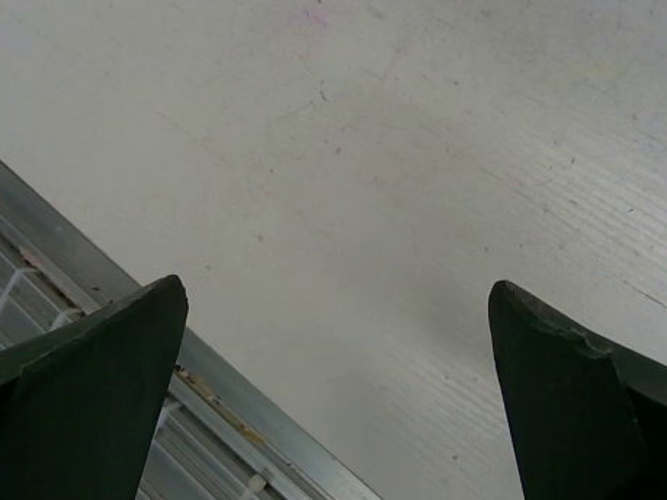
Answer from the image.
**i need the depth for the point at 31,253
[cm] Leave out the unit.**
39.6

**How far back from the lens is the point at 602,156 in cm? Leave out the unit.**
26.0

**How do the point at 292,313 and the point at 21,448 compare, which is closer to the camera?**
point at 21,448

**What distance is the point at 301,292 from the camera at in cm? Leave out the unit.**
31.5

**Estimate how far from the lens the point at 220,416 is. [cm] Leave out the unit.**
33.3

